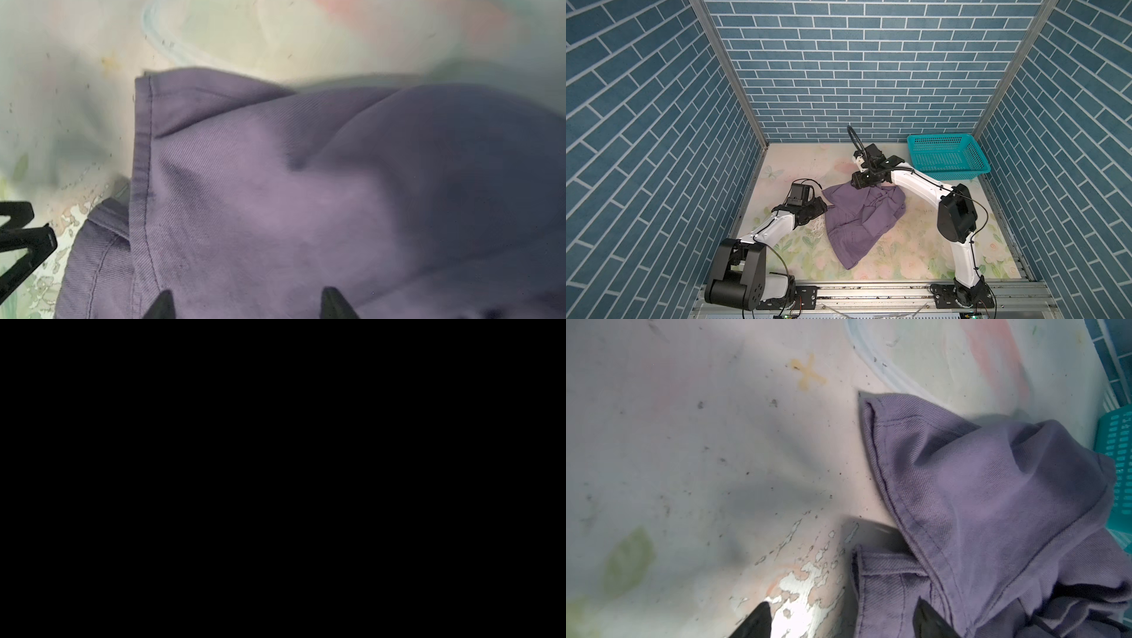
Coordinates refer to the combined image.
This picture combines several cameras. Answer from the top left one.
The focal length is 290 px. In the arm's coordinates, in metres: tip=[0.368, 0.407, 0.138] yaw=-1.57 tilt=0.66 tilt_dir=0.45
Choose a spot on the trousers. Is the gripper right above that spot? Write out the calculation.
Trousers: at (362, 179)
Where the gripper would land: (287, 240)
Gap right in the image ≈ 0.044 m
Gap up in the image ≈ 0.034 m
Image right, in the arm's axes = (cos(yaw), sin(yaw)) = (cos(-1.57), sin(-1.57)) = (0.001, -1.000)
Image up, in the arm's axes = (-sin(yaw), cos(yaw)) = (1.000, 0.001)
Move = gap right × image right + gap up × image up = 0.044 × (0.001, -1.000) + 0.034 × (1.000, 0.001) = (0.034, -0.044) m
New position = tip + move = (0.368, 0.407) + (0.034, -0.044) = (0.402, 0.363) m
Length of the move = √(0.034² + (-0.044)²) = 0.056 m
Lined up (within 0.02 m)? 0.056 ≥ 0.02, so no
